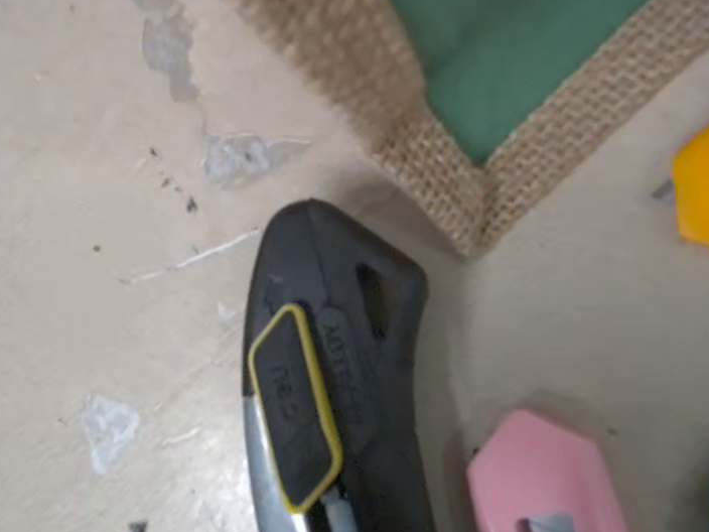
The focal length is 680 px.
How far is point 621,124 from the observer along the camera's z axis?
0.447 feet

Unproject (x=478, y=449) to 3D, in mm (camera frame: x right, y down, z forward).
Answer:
(24, 33, 140)

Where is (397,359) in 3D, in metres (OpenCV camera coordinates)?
(0.007, 0.016, 0.132)

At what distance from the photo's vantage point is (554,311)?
140 millimetres

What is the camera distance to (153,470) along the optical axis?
0.165 metres

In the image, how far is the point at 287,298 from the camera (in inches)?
5.35

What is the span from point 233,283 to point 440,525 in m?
0.067

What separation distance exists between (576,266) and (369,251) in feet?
0.136

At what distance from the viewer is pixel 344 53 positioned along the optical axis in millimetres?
78

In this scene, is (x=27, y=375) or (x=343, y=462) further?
(x=27, y=375)

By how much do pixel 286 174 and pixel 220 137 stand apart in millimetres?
21

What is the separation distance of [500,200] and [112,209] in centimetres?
10.0

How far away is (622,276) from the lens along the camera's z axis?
0.445ft

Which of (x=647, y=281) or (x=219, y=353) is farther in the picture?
(x=219, y=353)

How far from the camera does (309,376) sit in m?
0.131

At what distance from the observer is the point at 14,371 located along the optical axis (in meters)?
0.181

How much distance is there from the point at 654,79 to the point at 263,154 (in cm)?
8.5

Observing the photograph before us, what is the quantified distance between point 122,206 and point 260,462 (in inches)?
2.96

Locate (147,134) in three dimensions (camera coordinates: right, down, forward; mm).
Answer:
(-55, -33, 172)

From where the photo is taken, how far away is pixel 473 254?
0.142 metres
